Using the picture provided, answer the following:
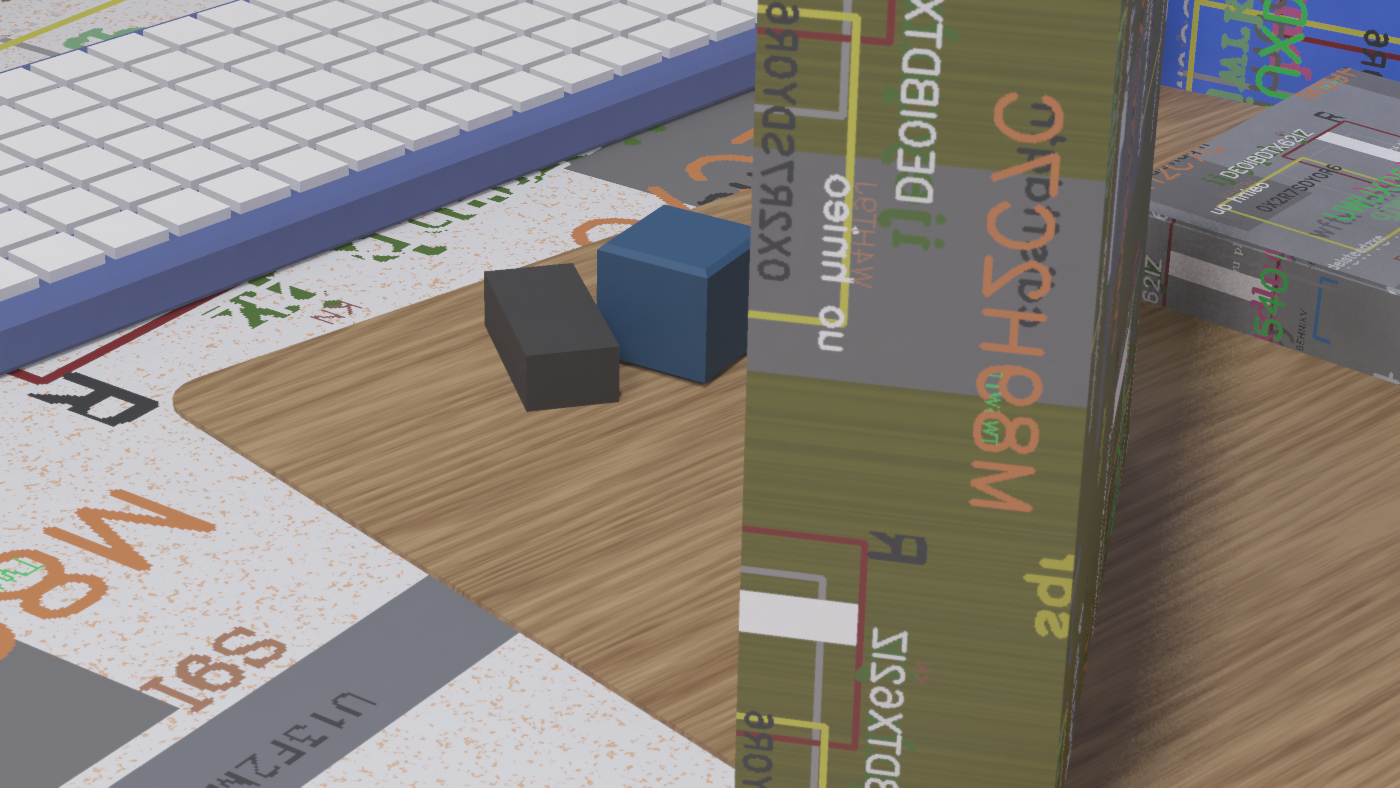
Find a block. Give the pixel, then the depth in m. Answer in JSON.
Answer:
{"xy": [677, 292], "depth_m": 0.720}

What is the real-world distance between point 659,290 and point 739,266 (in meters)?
0.020

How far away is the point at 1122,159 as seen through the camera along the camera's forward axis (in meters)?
0.542

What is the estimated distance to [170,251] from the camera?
75.8 centimetres

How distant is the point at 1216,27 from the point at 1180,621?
292mm

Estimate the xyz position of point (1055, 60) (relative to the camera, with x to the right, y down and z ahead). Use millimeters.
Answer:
(55, -52, 492)

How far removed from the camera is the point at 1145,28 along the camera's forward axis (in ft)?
1.876

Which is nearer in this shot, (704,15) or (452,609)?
(452,609)

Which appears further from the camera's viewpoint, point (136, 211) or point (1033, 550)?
point (136, 211)

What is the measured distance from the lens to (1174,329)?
75.9 cm

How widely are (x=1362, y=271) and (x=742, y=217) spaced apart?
0.163 m

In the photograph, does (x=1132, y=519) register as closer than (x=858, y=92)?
No

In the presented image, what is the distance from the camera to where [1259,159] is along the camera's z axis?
795 millimetres

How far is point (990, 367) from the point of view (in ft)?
1.699

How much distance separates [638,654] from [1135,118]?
5.70 inches

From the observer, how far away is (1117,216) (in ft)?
1.794

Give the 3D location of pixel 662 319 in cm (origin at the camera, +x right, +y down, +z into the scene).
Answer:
(-0.9, -1.7, 72.5)

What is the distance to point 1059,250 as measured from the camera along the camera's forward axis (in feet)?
1.660
